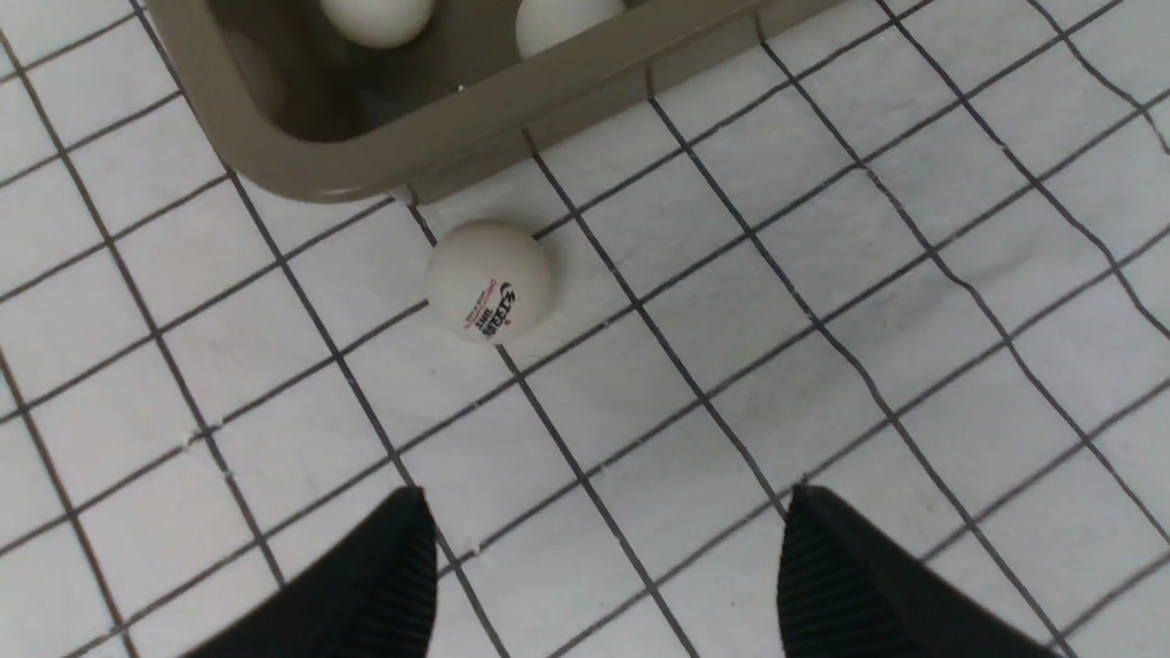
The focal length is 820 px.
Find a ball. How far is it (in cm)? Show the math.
Pixel: (489, 275)
Endpoints: (438, 316), (540, 246)
Apparent size = √((540 - 438)² + (316 - 246)²) = 124 px
Actual size ≈ 3.9 cm
Depth = focal length × actual size / apparent size = 820 × 3.9 / 124 = 25.8 cm
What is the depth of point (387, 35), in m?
0.278
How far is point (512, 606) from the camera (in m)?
0.256
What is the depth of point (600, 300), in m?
0.283
